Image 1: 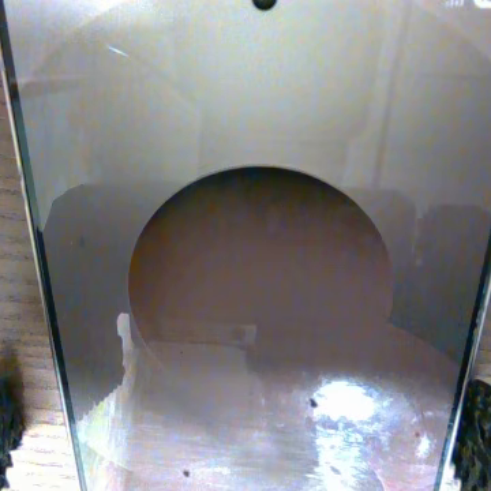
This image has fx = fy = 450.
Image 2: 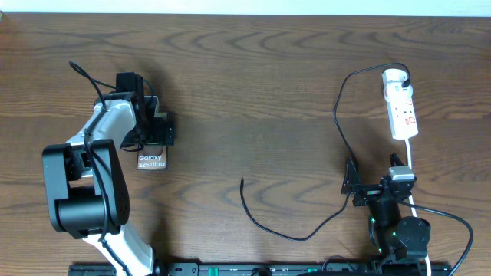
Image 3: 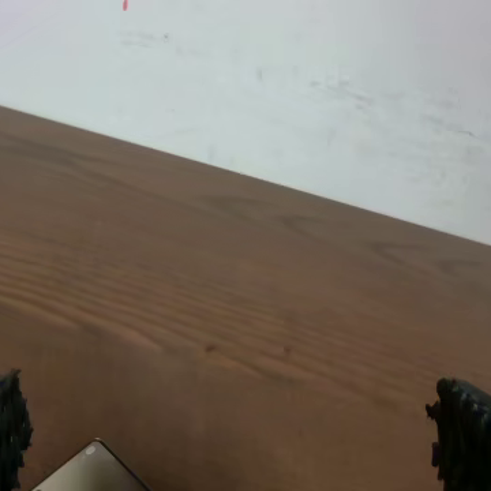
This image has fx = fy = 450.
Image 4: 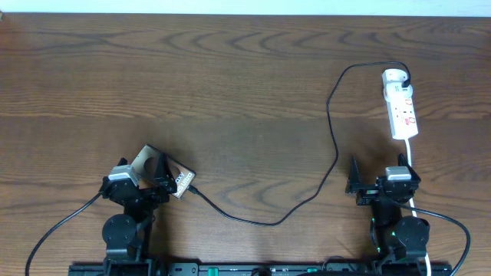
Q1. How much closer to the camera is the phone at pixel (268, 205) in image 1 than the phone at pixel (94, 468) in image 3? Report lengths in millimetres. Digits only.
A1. 161

